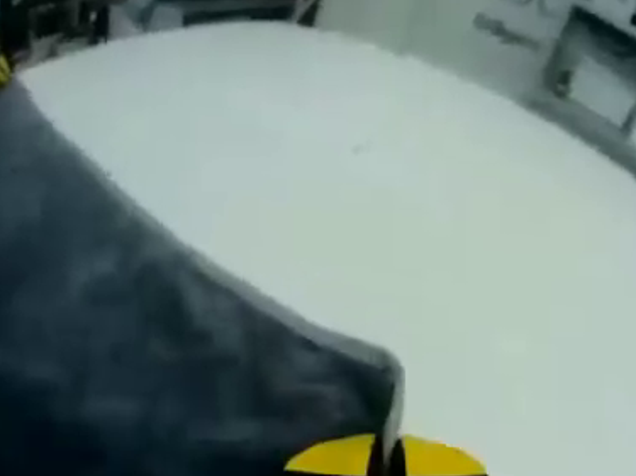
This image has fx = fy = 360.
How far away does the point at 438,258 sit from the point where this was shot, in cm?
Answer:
The camera is 21.7 centimetres from the point at 438,258.
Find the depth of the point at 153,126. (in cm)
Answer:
Depth: 30.5 centimetres.
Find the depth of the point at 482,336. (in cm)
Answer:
Roughly 17.3 centimetres from the viewpoint.
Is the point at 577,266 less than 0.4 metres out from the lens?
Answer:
yes
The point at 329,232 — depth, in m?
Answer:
It's about 0.220 metres away.
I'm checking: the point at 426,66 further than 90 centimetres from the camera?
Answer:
no
